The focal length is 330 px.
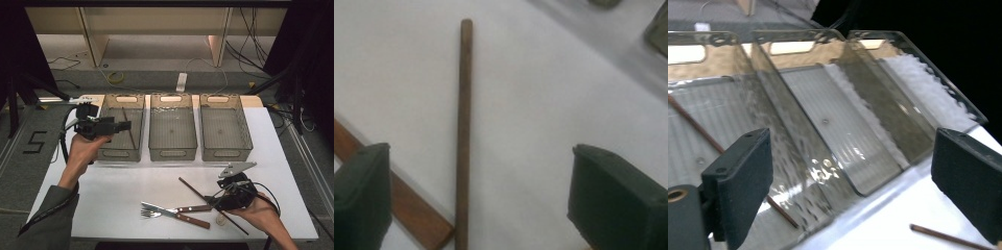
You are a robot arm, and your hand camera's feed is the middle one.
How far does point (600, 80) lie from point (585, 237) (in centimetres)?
11.9

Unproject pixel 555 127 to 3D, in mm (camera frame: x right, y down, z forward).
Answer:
(29, 1, 182)

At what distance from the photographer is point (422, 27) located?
204mm

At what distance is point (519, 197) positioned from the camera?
0.542ft

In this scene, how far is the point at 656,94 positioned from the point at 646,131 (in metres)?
0.024

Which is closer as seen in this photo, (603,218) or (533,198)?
(603,218)

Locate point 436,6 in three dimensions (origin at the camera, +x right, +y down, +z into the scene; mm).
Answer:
(-43, -77, 211)

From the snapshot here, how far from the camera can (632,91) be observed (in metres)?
0.194

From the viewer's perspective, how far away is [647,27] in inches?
8.23

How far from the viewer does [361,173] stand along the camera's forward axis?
0.248 ft

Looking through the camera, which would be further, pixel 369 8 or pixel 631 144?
pixel 369 8

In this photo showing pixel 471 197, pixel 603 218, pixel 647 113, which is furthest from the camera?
pixel 647 113

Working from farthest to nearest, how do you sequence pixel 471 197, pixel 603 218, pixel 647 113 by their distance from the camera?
pixel 647 113 → pixel 471 197 → pixel 603 218

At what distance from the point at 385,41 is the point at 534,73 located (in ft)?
0.309

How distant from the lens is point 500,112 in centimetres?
18.3

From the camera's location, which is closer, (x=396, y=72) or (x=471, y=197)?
(x=471, y=197)

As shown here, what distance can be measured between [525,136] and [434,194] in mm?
58

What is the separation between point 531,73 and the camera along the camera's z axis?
195mm

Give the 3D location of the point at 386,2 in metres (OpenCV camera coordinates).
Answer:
(-0.076, -0.082, 0.211)

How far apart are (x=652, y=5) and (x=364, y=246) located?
0.720ft

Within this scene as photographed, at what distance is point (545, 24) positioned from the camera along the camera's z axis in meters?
0.210

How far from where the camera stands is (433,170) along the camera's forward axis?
167mm

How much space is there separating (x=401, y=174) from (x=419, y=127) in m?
0.029
